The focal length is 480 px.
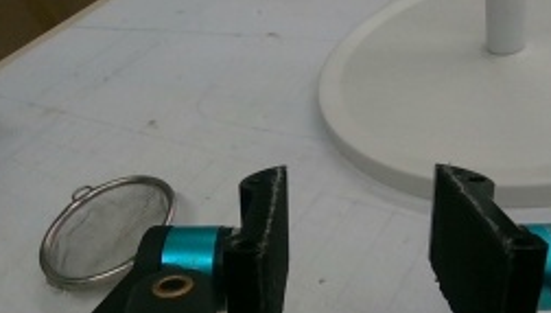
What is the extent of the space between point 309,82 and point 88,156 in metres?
0.155

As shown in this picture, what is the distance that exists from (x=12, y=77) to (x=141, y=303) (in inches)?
20.35

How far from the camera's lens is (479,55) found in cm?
25.0

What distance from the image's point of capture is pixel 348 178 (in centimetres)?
22.7

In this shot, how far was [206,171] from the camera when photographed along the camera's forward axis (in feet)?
0.887

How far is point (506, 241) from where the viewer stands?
6.5cm

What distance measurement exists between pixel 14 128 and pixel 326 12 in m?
0.271

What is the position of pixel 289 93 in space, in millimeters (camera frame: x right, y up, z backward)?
(10, 40, -306)

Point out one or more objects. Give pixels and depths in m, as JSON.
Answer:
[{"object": "strainer bowl", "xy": [106, 226], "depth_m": 0.263}]

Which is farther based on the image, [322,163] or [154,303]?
[322,163]

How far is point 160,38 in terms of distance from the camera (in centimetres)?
45.8

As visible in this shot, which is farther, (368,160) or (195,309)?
(368,160)

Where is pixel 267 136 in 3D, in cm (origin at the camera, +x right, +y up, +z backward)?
(-0.4, 1.1, -27.7)

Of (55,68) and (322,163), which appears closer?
(322,163)

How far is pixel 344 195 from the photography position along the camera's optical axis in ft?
0.718

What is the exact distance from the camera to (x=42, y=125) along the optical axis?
393mm

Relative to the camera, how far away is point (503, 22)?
233 millimetres

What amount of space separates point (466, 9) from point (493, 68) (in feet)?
0.235
